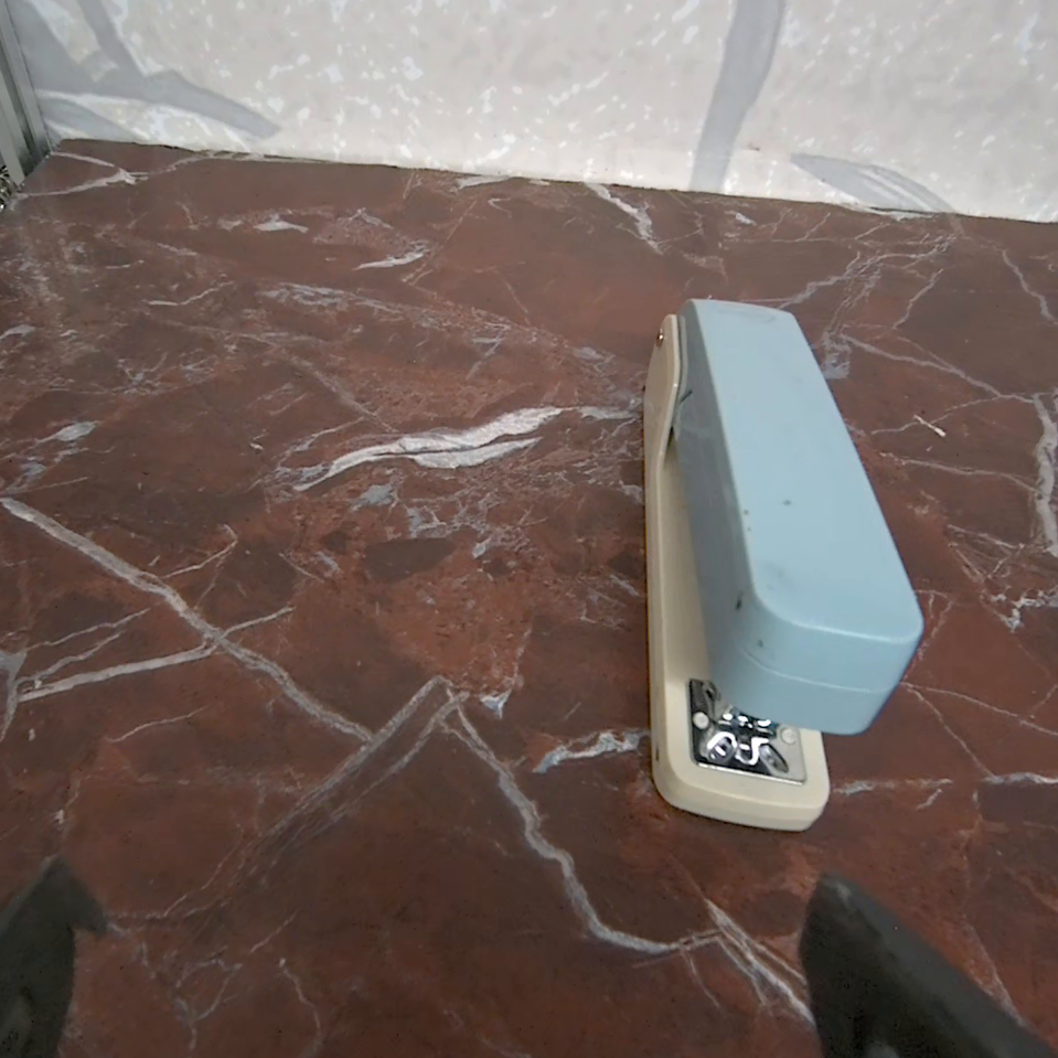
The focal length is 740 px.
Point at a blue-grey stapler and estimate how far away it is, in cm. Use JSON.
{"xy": [782, 606], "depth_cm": 14.1}
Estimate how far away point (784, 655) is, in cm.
14.3
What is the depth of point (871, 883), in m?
0.174
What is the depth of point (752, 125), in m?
0.399
